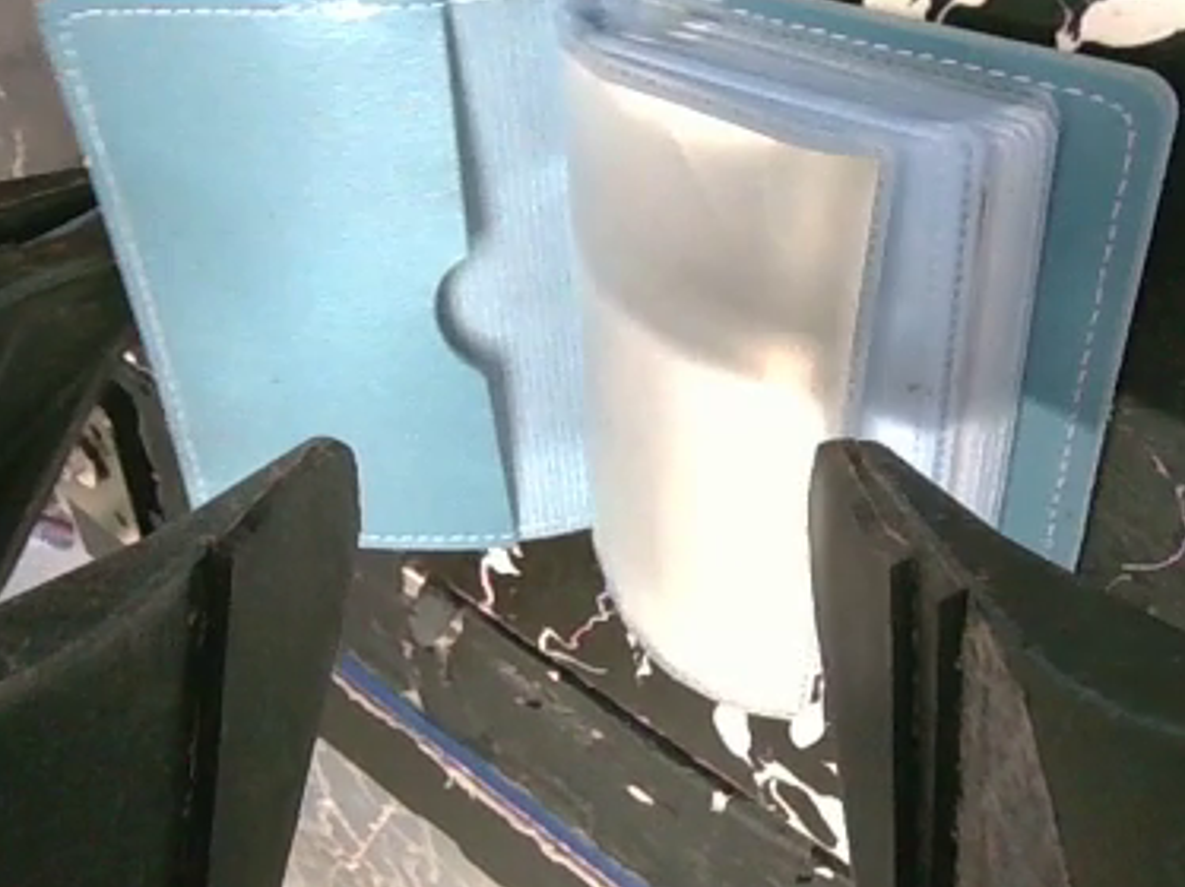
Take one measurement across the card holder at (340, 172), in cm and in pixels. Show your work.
Physical size ≈ 14.7 cm
Edges: (92, 167), (1109, 394)
Size in pixels = √((1109 − 92)² + (394 − 167)²) = 1042 px
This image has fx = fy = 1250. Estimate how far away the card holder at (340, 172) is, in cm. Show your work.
Depth = focal length × physical size ÷ size in pixels = 1250 × 14.7 ÷ 1042 = 17.6 cm
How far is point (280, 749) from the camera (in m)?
0.114
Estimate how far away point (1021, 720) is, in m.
0.073
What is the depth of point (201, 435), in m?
0.210
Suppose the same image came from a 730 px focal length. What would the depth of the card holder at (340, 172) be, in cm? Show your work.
Depth = focal length × physical size ÷ size in pixels = 730 × 14.7 ÷ 1042 = 10.3 cm
